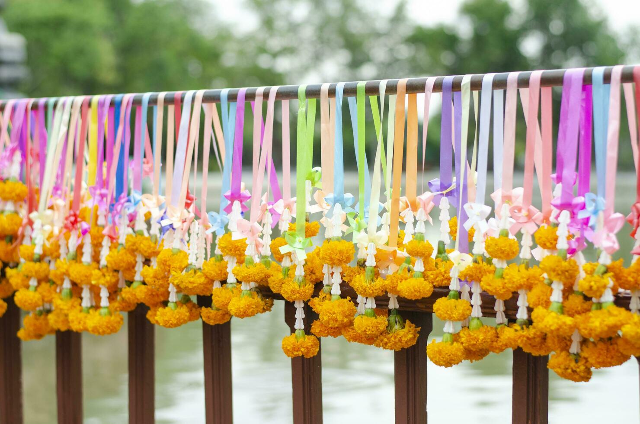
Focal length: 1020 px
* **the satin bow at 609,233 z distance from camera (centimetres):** 127
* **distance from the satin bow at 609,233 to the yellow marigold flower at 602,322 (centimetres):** 11
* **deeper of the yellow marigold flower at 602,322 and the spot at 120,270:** spot at 120,270
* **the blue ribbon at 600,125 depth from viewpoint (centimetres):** 128
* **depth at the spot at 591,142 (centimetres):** 127
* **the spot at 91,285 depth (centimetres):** 168
